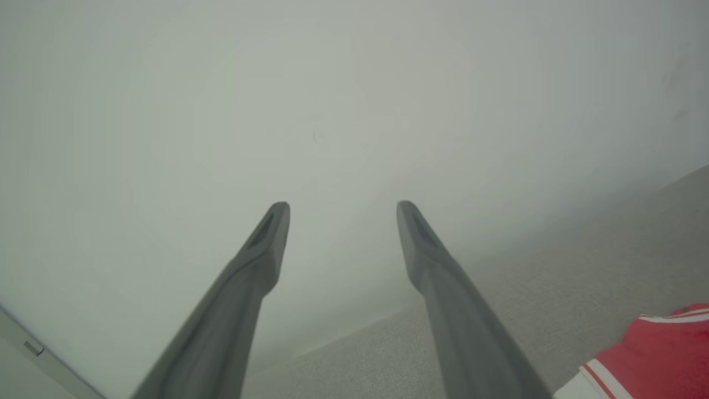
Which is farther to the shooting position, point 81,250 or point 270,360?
point 270,360

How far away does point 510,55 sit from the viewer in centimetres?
44.9

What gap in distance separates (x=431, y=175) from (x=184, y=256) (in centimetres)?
47.9

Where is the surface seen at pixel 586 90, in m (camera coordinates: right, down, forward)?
(0.432, -0.185, 0.479)

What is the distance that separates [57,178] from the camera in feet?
1.399

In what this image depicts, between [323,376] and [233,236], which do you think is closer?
[323,376]

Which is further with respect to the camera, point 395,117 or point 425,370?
point 395,117

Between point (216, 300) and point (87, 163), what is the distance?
0.546m

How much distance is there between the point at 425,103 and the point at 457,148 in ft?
0.332

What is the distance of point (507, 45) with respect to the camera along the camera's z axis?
1.455 feet

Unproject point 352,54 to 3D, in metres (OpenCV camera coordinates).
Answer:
(-0.001, -0.216, 0.426)

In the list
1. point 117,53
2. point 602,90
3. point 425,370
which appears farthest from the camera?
point 602,90

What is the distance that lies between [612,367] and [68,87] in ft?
2.497

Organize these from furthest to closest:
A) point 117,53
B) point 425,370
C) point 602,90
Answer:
point 602,90 → point 117,53 → point 425,370

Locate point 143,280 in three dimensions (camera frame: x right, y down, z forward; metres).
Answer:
(-0.395, 0.170, 0.497)

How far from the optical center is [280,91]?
43.0cm

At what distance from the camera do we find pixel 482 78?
1.494 feet

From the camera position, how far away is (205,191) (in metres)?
0.461

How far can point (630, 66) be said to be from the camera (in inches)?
18.62

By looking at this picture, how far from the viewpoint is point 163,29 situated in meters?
0.389

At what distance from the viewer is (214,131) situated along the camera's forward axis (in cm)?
43.6

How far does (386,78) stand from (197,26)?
0.297 meters

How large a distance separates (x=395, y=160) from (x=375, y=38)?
0.655ft
